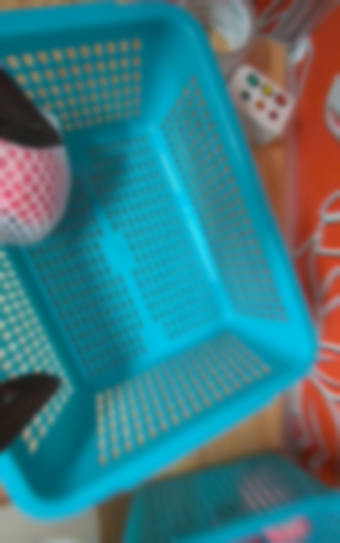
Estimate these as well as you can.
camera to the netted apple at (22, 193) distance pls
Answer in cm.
18.5 centimeters
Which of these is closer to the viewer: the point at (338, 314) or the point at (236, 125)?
the point at (236, 125)
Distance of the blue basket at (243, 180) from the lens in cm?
20.0 centimeters
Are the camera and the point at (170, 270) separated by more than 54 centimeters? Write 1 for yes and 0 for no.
0
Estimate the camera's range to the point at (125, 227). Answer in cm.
27.6 centimeters
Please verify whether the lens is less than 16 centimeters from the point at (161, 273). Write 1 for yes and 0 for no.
0
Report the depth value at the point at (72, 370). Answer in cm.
26.5 centimeters
